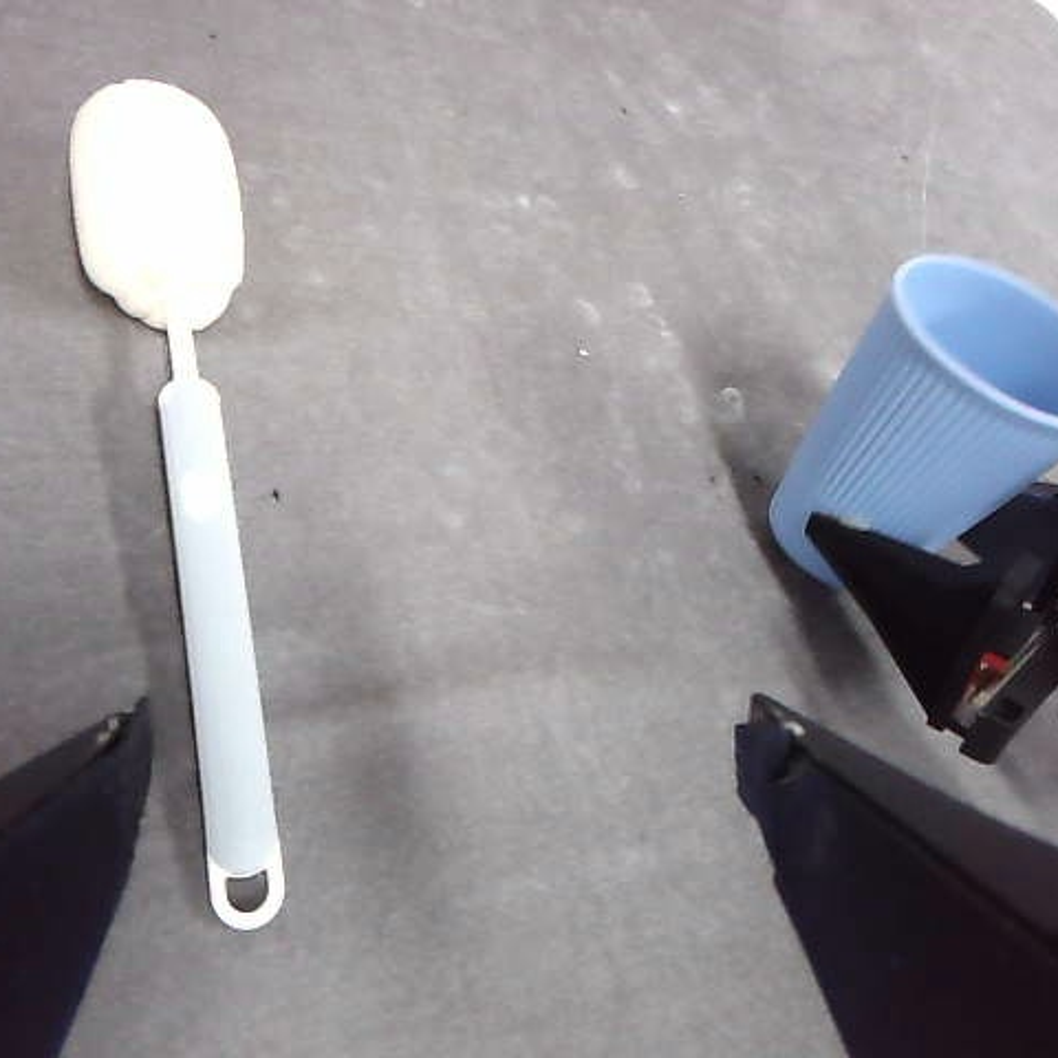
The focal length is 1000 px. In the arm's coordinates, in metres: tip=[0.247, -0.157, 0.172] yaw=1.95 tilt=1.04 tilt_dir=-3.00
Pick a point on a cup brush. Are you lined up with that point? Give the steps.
Cup brush: pixel (203, 510)
Spot straight below the gripper: (209, 990)
Gap right in the picture ≈ -0.026 m
Gap up in the picture ≈ 0.124 m
Picture right, in the arm's axes = (cos(yaw), sin(yaw)) = (cos(1.95), sin(1.95)) = (-0.370, 0.929)
Picture up, in the arm's axes = (-sin(yaw), cos(yaw)) = (-0.929, -0.370)
Move = gap right * picture right + gap up * picture up = -0.026 * (-0.370, 0.929) + 0.124 * (-0.929, -0.370) = (-0.106, -0.070) m
Goal = tip + move = (0.247, -0.157) + (-0.106, -0.070) = (0.141, -0.227) m
Distance to move = sqrt((-0.106)^2 + (-0.070)^2) = 0.127 m
Lined up (within 0.02 m)? 0.127 >= 0.02, so no
